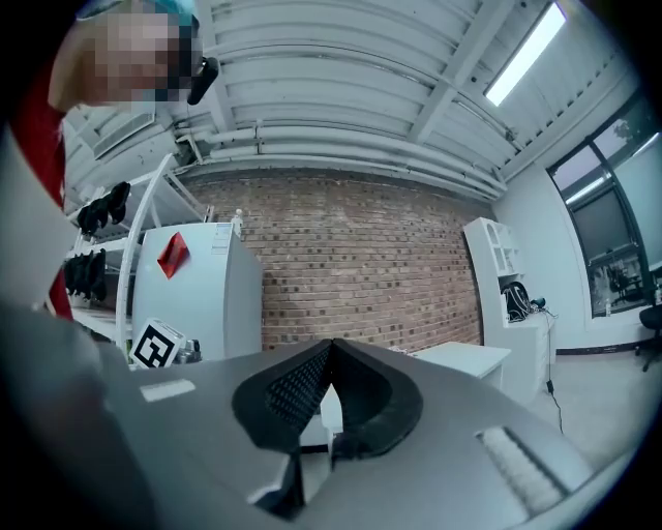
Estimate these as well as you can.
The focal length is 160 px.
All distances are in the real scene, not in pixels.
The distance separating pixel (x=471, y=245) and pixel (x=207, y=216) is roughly 2.6 meters.
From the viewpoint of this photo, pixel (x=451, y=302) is 1.3 meters away.
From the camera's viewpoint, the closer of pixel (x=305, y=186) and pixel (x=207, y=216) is pixel (x=207, y=216).
